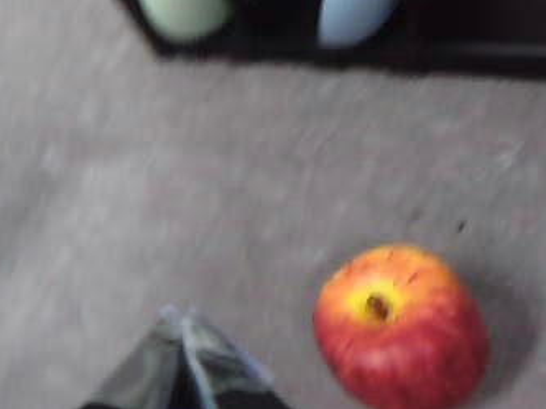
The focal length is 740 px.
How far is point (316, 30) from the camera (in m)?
0.51
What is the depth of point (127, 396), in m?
0.10
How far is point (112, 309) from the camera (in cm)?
46.3
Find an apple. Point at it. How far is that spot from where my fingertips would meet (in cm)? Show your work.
Where the fingertips would meet: at (181, 334), depth ≈ 13.4 cm
Apple: at (402, 337), depth ≈ 30.1 cm
Forward = object depth - fingertip depth = 30.1 - 13.4 = 16.7 cm
Right of the fingertips ≈ 8.9 cm
Down from the fingertips ≈ 3.3 cm
Total distance = √(forward² + right² + down²) = √(16.7² + 8.9² + 3.3²) = 19.2 cm
